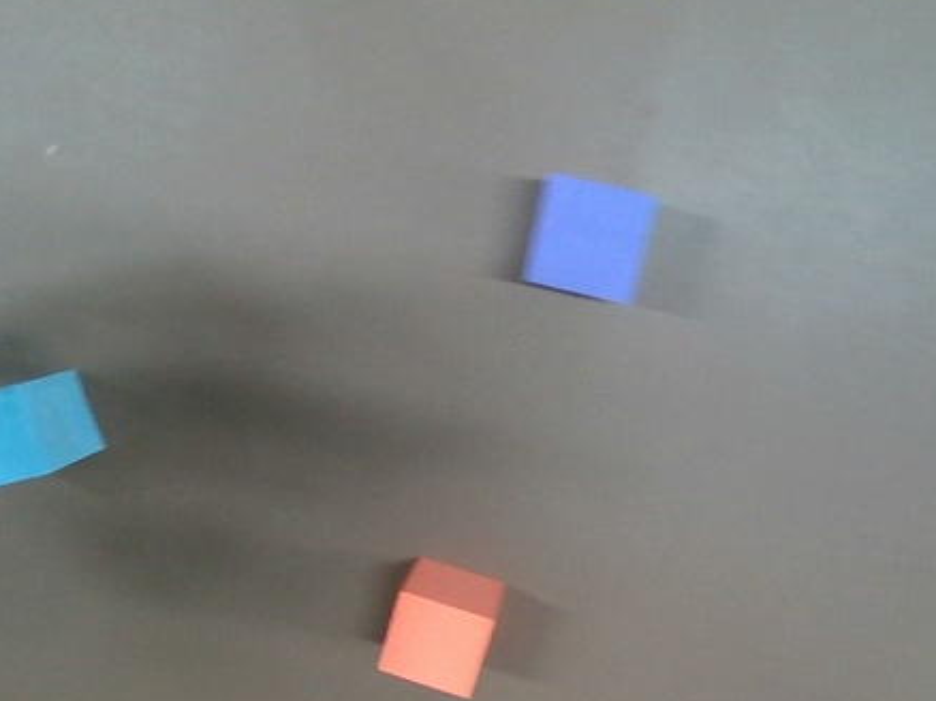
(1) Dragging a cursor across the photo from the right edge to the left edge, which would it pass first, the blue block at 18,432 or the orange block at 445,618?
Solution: The orange block
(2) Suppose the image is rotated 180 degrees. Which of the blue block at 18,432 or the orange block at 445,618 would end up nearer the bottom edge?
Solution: The blue block
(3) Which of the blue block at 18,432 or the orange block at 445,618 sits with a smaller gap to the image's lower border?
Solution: The orange block
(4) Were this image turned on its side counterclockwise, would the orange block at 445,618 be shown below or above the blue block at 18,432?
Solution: Above
